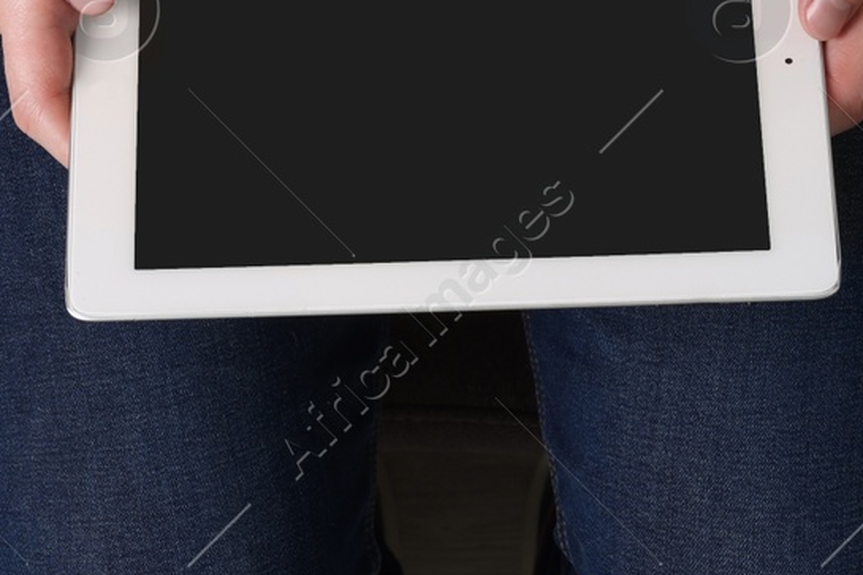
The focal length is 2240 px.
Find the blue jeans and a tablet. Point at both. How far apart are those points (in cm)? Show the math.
Blue jeans: at (654, 418), depth: about 78.3 cm
Tablet: at (447, 89), depth: about 71.1 cm
Gap in the image plane: about 13.0 cm
Depth gap = 78.3 - 71.1 = 7.2 cm
Total distance = sqrt(gap in the image plane^2 + depth gap^2) = sqrt(13.0^2 + 7.2^2) = 14.9 cm
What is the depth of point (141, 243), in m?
0.696
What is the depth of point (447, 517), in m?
1.090
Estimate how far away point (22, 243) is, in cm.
76.0
